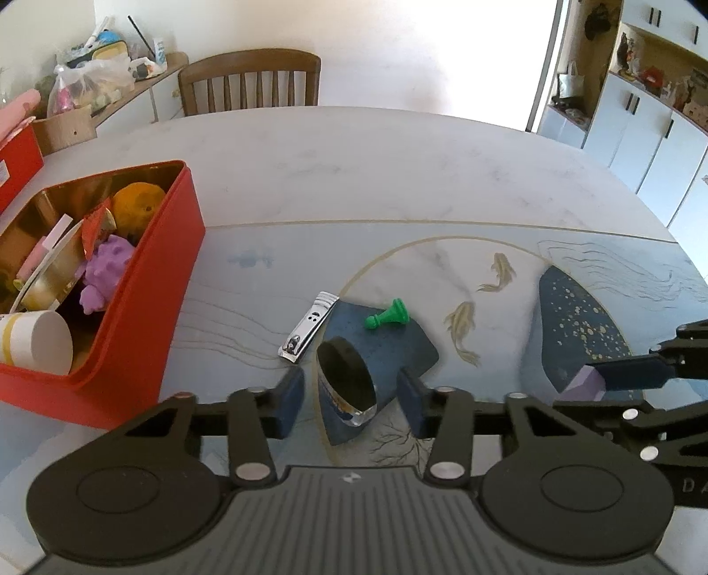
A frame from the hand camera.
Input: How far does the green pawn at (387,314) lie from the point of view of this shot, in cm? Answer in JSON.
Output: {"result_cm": 20.0}
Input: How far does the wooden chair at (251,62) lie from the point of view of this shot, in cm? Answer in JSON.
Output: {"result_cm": 81.5}
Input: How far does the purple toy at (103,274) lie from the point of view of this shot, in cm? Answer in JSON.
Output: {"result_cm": 15.5}
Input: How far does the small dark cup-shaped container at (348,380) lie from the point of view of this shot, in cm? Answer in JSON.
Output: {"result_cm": 13.1}
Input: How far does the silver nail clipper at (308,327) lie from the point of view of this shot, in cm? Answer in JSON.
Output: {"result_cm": 19.4}
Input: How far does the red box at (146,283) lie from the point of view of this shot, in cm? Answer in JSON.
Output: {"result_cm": 15.7}
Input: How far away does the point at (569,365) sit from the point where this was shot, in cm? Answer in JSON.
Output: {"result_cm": 19.0}
